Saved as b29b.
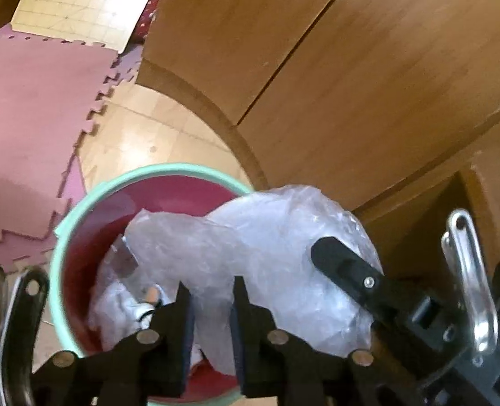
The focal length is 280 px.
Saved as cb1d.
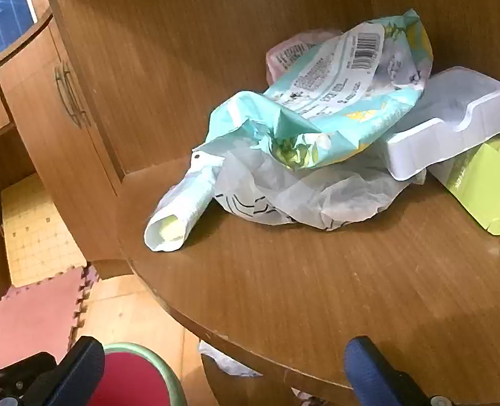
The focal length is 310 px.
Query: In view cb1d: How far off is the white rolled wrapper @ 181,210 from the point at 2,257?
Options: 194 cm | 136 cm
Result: 136 cm
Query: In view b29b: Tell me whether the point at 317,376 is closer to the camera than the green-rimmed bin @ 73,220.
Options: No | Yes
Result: Yes
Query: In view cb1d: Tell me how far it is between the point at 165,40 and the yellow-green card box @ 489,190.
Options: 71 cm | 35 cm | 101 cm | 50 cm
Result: 35 cm
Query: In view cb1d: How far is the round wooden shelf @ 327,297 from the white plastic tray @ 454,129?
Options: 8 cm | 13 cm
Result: 13 cm
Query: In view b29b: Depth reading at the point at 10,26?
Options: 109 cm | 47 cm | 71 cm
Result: 47 cm
